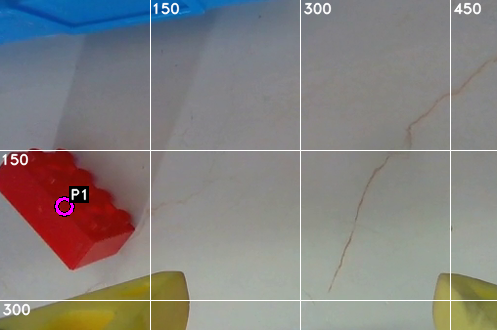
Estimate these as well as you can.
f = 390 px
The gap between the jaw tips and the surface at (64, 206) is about 150 millimetres.
